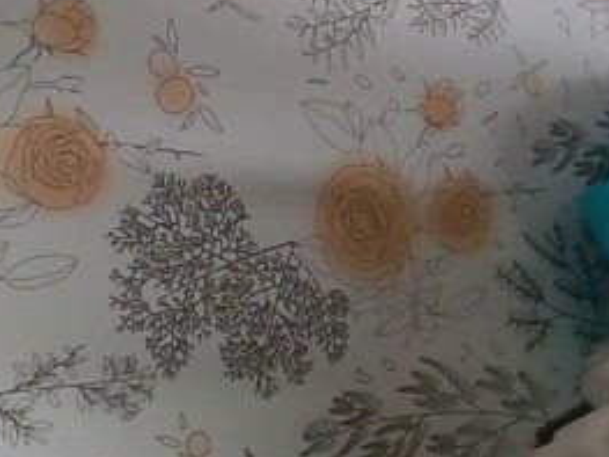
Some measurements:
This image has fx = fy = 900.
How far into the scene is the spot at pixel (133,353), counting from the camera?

About 25.5 centimeters.

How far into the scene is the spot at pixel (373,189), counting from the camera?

About 30.7 centimeters.

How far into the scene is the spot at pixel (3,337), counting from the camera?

About 23.5 centimeters.

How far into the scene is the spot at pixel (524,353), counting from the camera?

About 33.7 centimeters.

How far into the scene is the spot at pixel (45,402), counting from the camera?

About 24.0 centimeters.

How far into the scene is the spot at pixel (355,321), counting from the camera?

About 29.8 centimeters.

